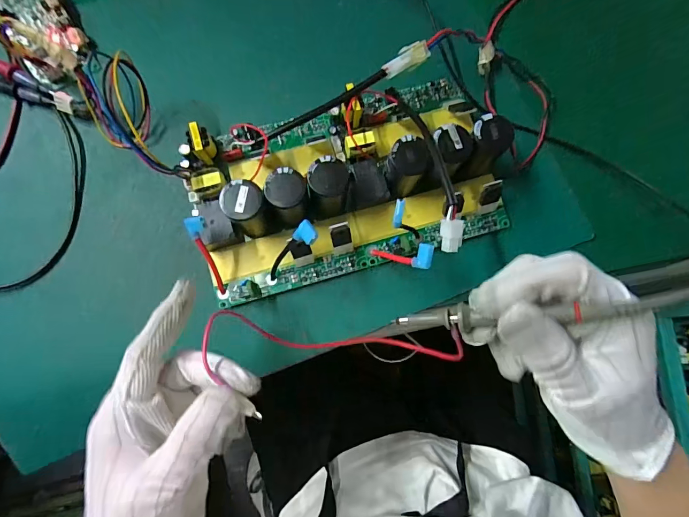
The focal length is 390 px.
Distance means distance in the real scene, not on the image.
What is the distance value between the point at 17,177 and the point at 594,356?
1.394 feet

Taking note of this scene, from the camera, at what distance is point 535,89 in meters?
0.343

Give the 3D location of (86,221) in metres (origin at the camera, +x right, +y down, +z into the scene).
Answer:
(-0.206, -0.029, 0.312)

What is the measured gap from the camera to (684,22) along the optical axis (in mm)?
466

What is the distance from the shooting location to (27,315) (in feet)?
0.990

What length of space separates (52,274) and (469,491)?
430mm

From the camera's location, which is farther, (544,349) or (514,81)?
(514,81)

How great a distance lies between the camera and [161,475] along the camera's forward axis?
19.0 centimetres

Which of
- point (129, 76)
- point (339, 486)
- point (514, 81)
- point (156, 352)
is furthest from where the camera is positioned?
point (339, 486)

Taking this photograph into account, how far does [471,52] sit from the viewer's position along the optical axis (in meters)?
0.333

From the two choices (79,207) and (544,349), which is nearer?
(544,349)

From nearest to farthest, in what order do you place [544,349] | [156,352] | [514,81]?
[544,349] → [156,352] → [514,81]

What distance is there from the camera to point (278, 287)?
0.304 metres

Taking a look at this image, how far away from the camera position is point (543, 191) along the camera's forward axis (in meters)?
0.324

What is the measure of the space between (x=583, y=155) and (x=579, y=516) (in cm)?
33.6

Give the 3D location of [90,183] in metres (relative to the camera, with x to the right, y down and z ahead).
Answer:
(-0.206, -0.061, 0.317)

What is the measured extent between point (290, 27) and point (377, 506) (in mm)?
491

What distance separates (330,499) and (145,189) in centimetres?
34.8

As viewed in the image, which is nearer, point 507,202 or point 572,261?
point 572,261

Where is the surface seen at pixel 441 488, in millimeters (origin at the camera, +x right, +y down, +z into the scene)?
(94, 223, 378)

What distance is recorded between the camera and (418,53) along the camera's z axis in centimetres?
29.1

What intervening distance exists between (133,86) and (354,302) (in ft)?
0.773

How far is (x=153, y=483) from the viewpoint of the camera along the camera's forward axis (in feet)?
0.619
